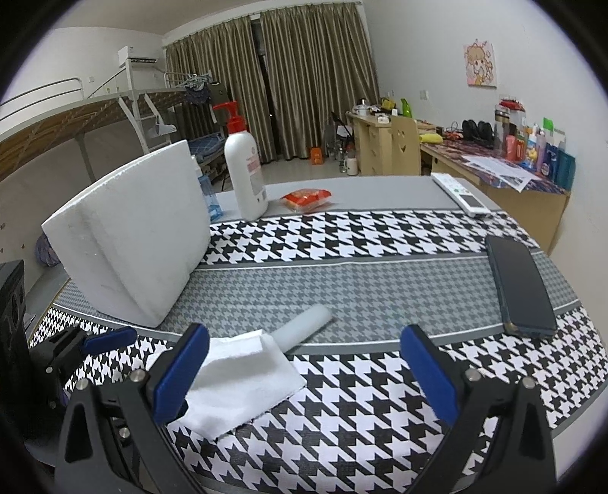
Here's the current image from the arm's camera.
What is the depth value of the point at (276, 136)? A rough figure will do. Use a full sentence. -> From the lens, the point at (276, 136) is about 3.5 meters away.
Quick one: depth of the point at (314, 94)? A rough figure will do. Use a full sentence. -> The camera sees the point at (314, 94) at a depth of 2.9 meters.
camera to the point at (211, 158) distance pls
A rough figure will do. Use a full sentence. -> From where the picture was taken, the point at (211, 158) is about 2.8 meters away.
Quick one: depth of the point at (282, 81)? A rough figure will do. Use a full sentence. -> The point at (282, 81) is at a depth of 2.8 meters.
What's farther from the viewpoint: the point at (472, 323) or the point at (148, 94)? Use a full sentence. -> When the point at (472, 323) and the point at (148, 94) are compared by camera distance, the farther is the point at (148, 94).
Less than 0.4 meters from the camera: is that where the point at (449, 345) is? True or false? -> true
